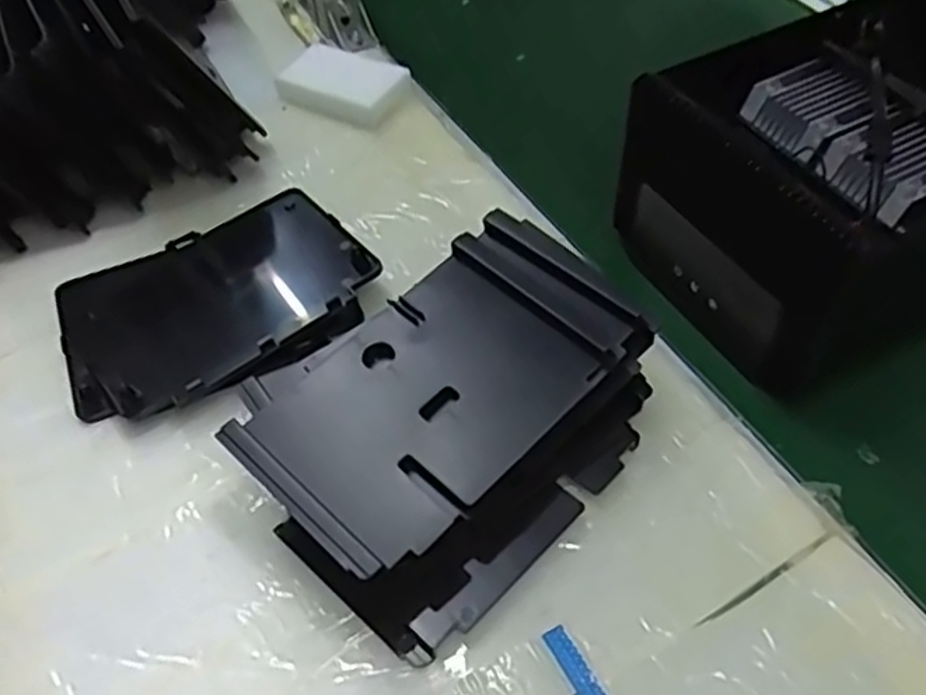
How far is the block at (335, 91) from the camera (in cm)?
69.0
